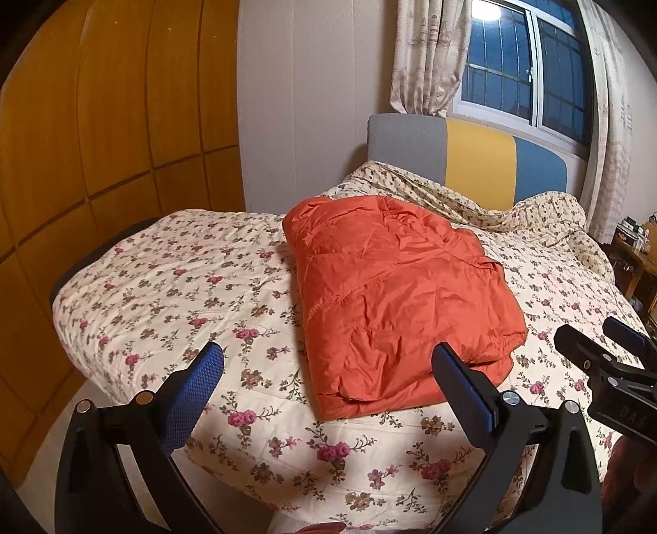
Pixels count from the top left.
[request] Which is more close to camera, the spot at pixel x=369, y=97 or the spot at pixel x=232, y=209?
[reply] The spot at pixel x=369, y=97.
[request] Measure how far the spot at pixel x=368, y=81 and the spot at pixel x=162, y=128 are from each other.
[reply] 1.154 m.
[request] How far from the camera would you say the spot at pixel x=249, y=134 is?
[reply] 1.530 m.
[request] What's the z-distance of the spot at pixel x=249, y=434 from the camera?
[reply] 0.212 m.
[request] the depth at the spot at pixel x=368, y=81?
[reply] 1.139 m.
